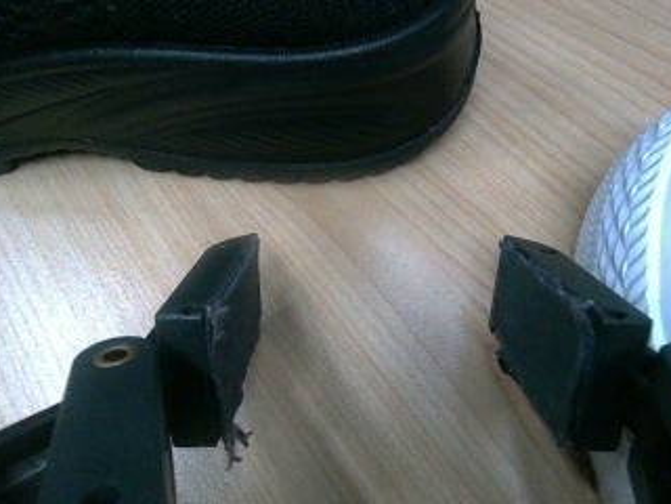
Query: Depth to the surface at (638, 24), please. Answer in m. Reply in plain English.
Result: Looks like 0.167 meters.
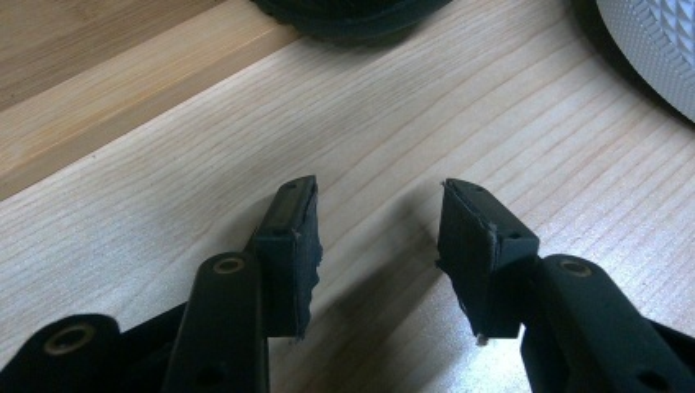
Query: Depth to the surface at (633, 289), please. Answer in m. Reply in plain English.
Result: Looks like 0.110 meters.
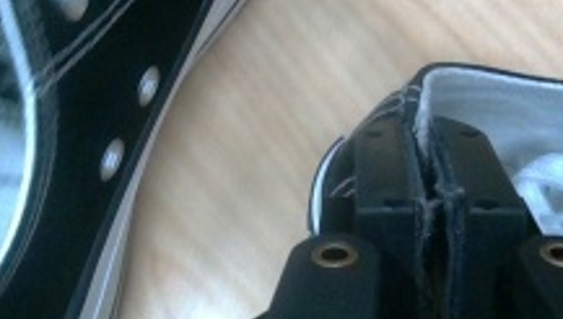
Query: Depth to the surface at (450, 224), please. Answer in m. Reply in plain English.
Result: Looks like 0.081 meters.
